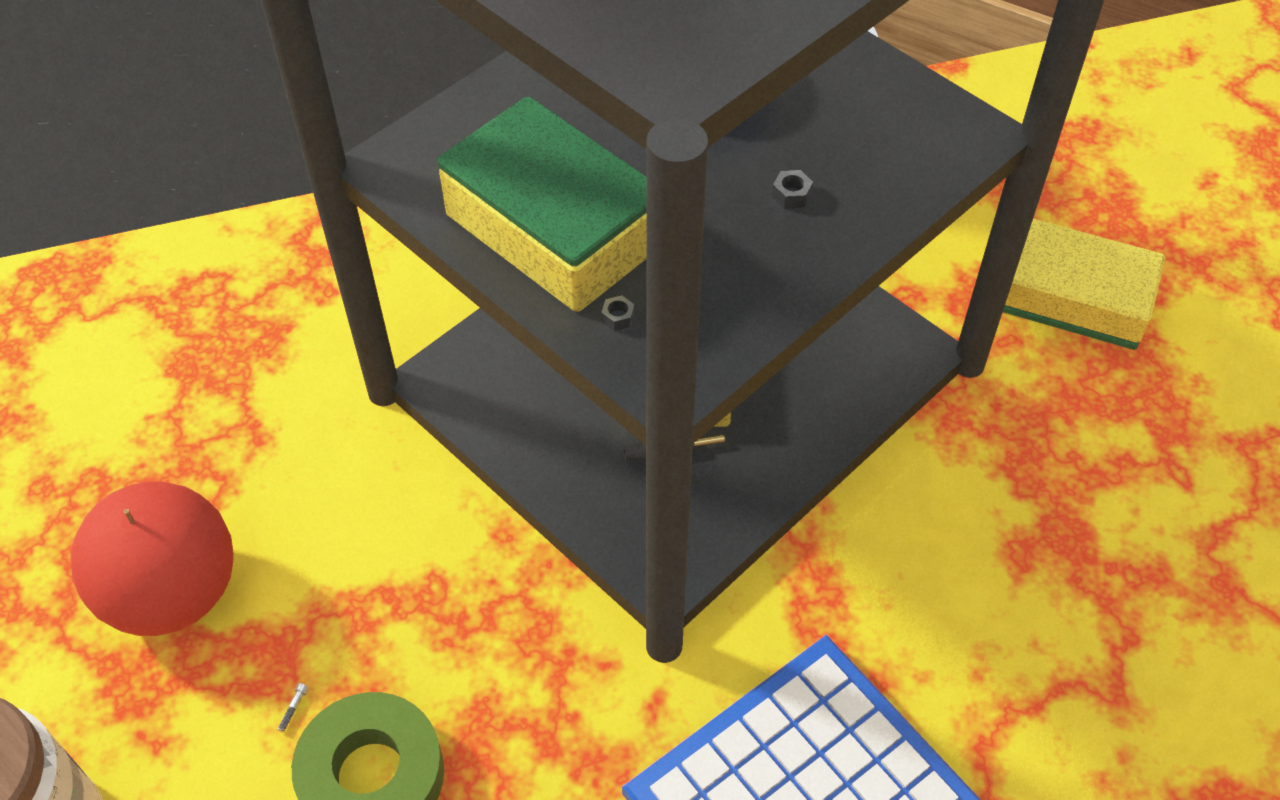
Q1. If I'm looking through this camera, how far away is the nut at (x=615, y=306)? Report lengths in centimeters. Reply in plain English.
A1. Its depth is about 61.4 cm.

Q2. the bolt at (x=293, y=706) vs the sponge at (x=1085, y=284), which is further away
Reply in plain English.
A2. The sponge.

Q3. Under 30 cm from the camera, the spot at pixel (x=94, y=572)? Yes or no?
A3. No.

